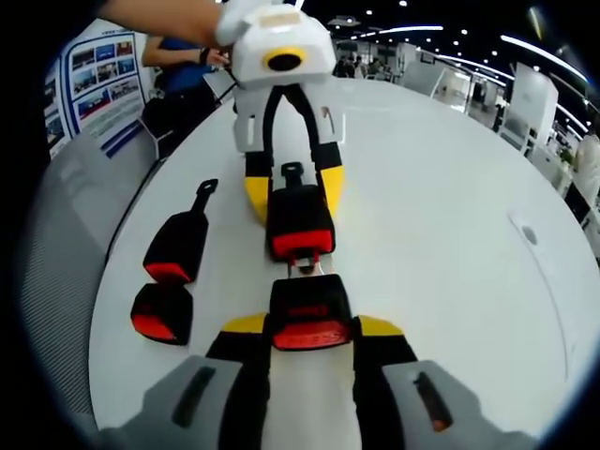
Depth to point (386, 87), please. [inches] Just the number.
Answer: 34.9
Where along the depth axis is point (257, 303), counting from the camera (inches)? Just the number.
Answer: 5.4
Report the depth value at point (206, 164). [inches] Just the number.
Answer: 11.5
